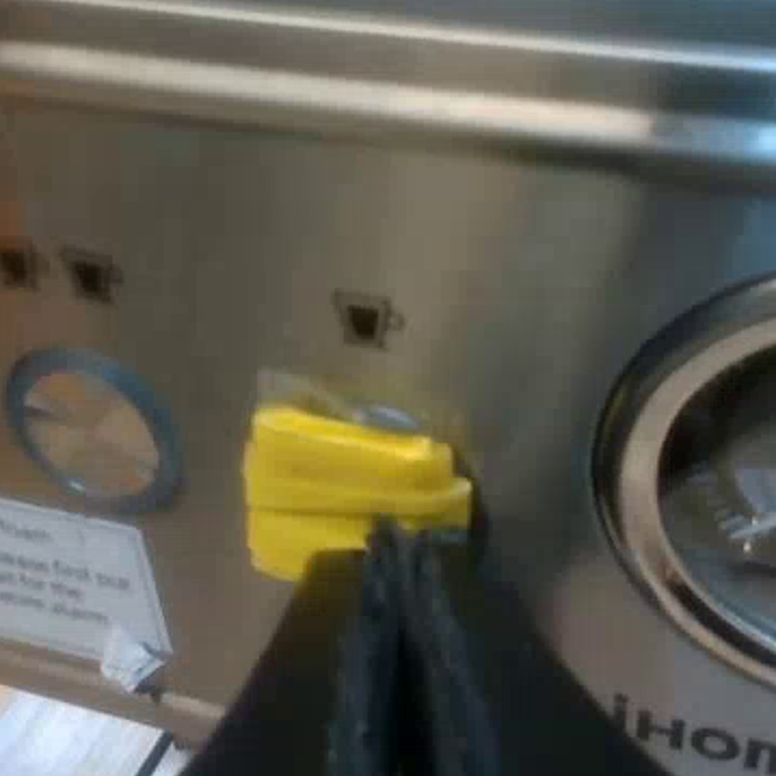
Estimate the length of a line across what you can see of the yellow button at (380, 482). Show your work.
True size ≈ 2.3 cm
Edge pixels: (242, 490), (471, 478)
Size in the image = √((471 - 242)² + (490 - 478)²) = 229 px
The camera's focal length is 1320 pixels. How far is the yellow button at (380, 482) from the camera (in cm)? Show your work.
Depth = focal length · true size / size in the image = 1320 · 2.3 / 229 = 13.3 cm
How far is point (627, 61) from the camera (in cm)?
9.8
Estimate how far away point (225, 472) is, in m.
0.14
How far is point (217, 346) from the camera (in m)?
0.13
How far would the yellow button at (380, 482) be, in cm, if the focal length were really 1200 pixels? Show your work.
Depth = focal length · true size / size in the image = 1200 · 2.3 / 229 = 12.1 cm
